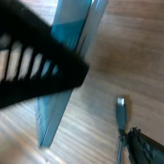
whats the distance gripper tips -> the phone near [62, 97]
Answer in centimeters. 2.4 cm
